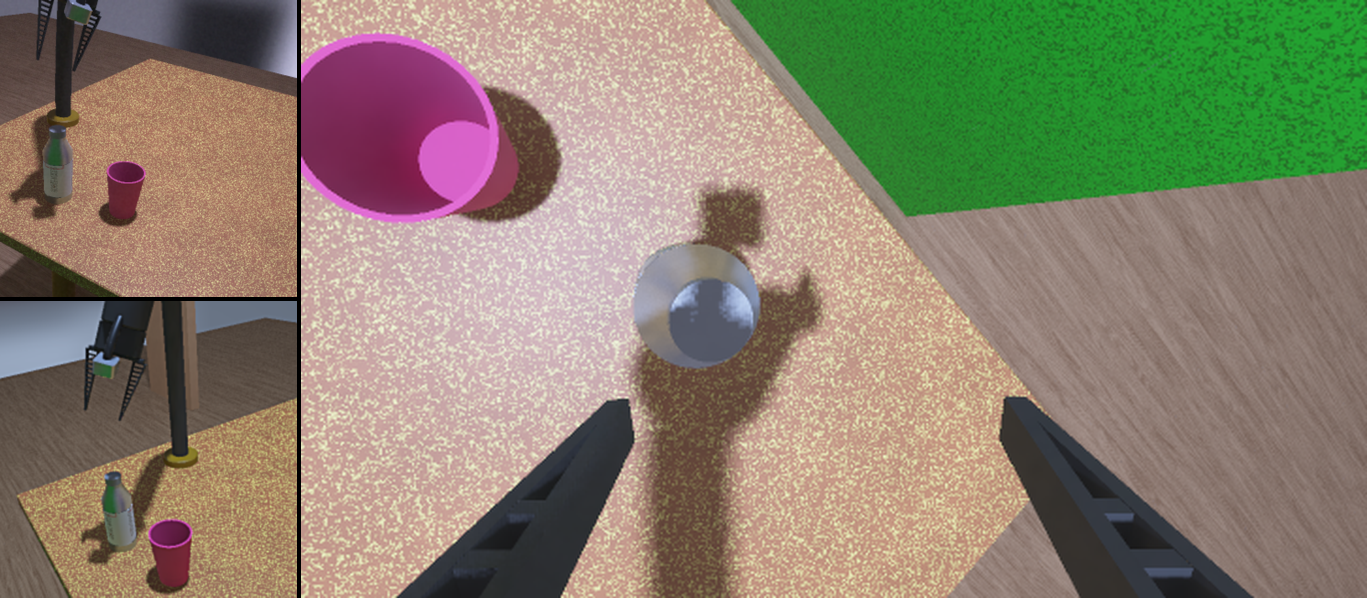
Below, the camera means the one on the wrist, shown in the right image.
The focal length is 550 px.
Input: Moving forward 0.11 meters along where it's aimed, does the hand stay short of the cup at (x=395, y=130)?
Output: yep
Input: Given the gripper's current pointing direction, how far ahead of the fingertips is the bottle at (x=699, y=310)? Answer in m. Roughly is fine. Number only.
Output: 0.11
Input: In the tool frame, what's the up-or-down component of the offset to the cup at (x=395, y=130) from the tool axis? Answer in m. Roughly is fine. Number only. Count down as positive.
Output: -0.03
